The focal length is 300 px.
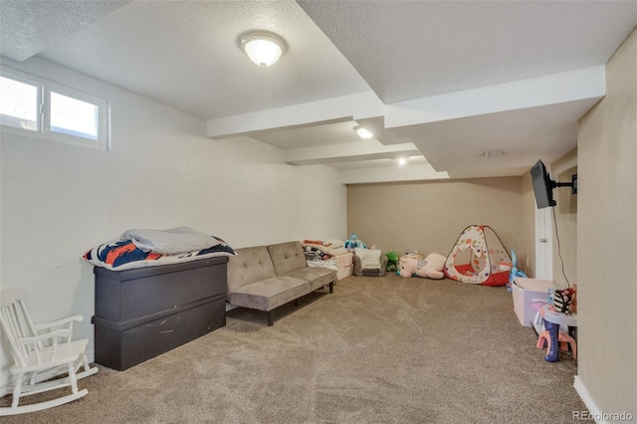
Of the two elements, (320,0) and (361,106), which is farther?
(361,106)

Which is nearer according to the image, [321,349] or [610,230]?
[610,230]

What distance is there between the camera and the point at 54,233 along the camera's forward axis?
7.59 ft

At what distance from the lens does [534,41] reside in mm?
1481

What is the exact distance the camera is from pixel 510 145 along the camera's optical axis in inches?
117

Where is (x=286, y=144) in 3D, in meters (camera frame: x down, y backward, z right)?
(-1.07, -4.73, -0.52)

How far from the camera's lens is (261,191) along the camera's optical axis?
180 inches

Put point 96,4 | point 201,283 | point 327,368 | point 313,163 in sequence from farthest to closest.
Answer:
point 313,163, point 201,283, point 327,368, point 96,4

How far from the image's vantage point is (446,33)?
1417mm

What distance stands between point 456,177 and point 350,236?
273cm

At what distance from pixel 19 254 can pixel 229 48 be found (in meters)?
2.11

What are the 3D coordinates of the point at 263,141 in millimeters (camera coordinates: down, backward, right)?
(-1083, -4566, -853)

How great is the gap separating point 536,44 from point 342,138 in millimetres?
2938

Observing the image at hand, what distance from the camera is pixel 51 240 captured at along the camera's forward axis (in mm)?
2297

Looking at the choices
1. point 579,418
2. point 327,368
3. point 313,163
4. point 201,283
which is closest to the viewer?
point 579,418

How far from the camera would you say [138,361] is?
8.11 ft

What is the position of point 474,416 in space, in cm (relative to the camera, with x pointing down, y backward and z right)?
(124, -179, 94)

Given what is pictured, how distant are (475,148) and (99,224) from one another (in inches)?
145

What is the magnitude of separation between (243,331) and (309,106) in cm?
247

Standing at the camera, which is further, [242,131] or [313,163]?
[313,163]

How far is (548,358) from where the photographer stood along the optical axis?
247cm

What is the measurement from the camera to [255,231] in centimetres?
442

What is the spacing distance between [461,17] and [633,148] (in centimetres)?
102
